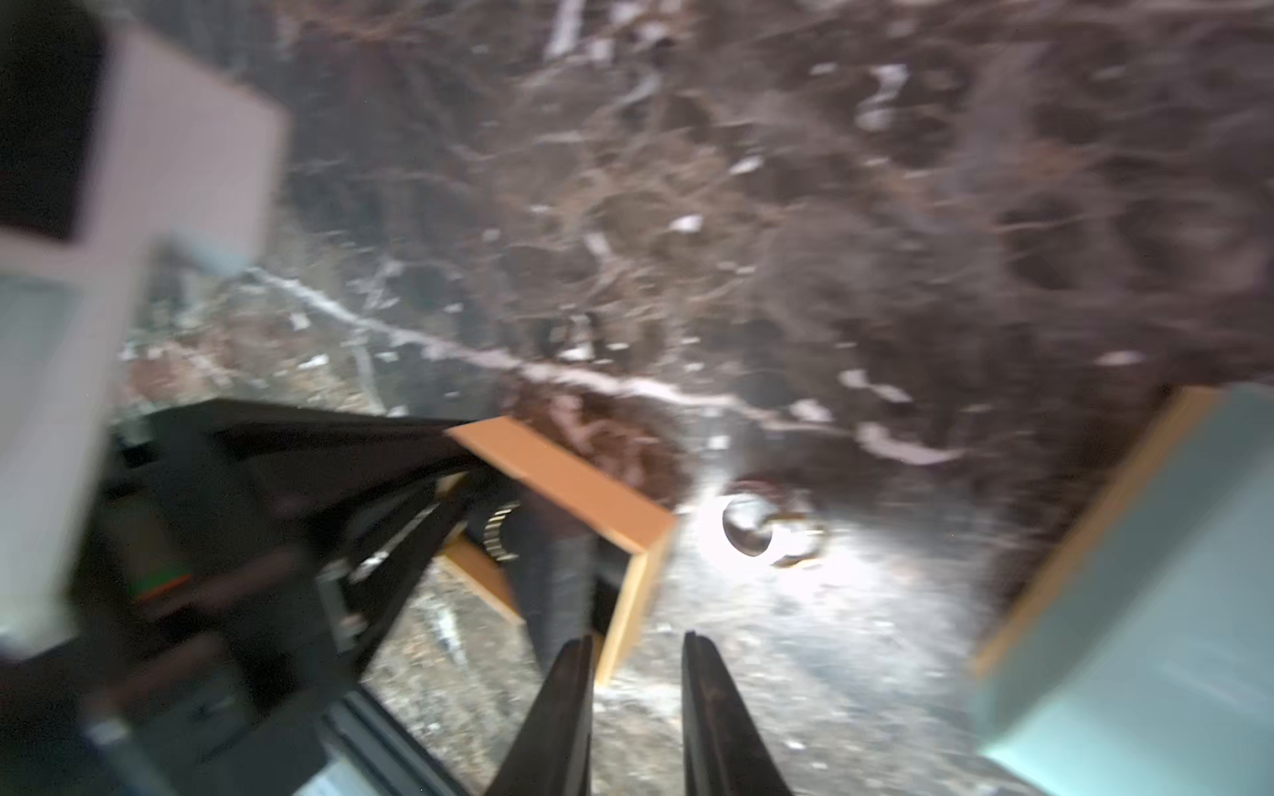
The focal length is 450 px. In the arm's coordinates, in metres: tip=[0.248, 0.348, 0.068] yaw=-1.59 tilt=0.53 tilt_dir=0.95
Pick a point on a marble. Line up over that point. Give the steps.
Marble: pixel (860, 250)
Where the gripper would land: (707, 549)
Gap right in the picture: about 0.037 m
Gap up in the picture: about 0.083 m
Picture right, in the arm's axes = (cos(yaw), sin(yaw)) = (cos(-1.59), sin(-1.59)) = (-0.019, -1.000)
Picture up, in the arm's axes = (-sin(yaw), cos(yaw)) = (1.000, -0.019)
Move = gap right * picture right + gap up * picture up = 0.037 * (-0.019, -1.000) + 0.083 * (1.000, -0.019) = (0.082, -0.039) m
Target = tip + move = (0.248, 0.348) + (0.082, -0.039) = (0.330, 0.309) m
Distance to move = sqrt(0.082^2 + (-0.039)^2) = 0.091 m
Lined up already (within 0.02 m)? 0.091 >= 0.02, so no
